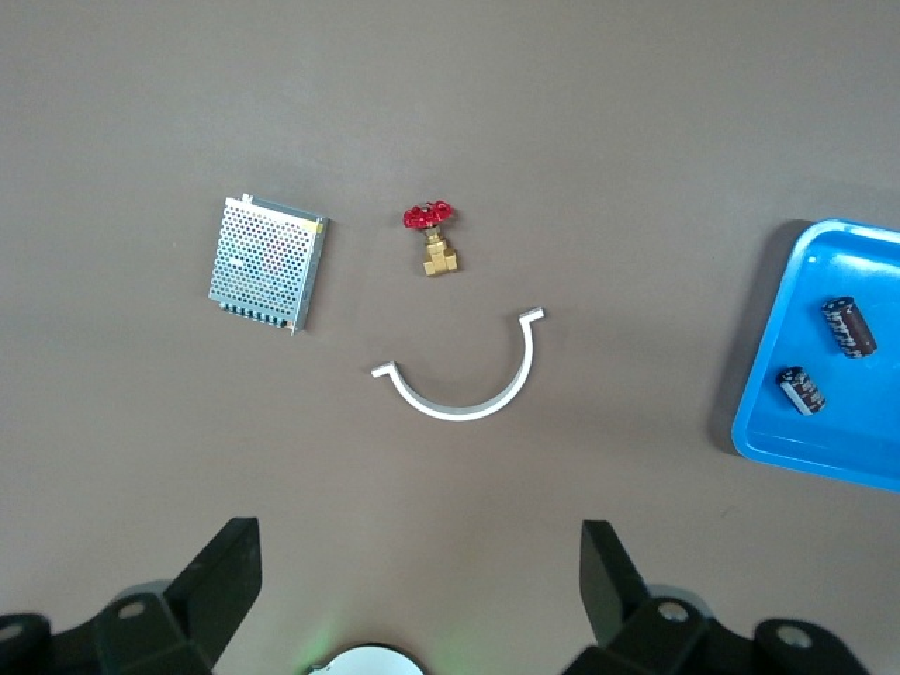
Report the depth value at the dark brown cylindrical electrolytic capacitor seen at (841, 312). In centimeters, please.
The dark brown cylindrical electrolytic capacitor seen at (841, 312) sits about 55.7 centimeters away.
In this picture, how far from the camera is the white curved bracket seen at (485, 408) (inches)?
The depth is 23.8 inches.
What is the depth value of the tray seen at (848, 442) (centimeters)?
It's roughly 60.9 centimeters from the lens.
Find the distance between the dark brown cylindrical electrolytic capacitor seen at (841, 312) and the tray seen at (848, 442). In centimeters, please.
approx 15.9 centimeters
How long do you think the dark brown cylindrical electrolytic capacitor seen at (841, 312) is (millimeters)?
Somewhere around 66 millimeters.
